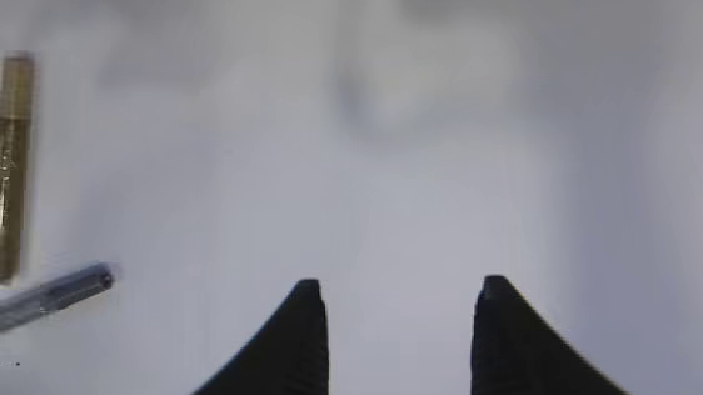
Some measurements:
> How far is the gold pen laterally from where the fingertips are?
left 0.208 meters
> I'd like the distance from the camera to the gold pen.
roughly 0.344 meters
